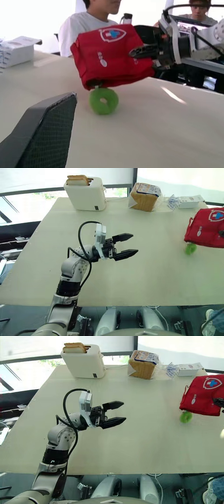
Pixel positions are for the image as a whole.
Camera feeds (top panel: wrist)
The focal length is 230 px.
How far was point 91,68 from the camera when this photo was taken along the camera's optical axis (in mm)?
454

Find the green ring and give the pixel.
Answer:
(103, 100)

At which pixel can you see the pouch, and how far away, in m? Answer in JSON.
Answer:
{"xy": [110, 54], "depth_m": 0.472}

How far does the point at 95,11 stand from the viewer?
106.0cm

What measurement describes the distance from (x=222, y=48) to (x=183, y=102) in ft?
0.546

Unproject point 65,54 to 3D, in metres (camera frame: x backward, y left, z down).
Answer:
(-0.959, 0.191, -0.122)

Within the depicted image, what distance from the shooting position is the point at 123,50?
47.9 centimetres

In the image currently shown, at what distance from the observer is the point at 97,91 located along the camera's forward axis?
1.507 ft

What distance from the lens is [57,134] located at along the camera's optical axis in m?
0.082

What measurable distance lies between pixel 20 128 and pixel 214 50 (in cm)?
44.5

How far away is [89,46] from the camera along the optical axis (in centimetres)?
47.9

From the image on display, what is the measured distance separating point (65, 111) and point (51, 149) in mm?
18

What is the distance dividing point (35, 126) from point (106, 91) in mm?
389

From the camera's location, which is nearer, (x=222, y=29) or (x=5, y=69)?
(x=222, y=29)

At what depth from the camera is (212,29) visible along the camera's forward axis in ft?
1.448

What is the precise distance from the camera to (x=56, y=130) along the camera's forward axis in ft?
0.267

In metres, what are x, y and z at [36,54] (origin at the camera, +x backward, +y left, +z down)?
(-0.811, 0.260, -0.105)

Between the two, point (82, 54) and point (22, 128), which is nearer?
point (22, 128)
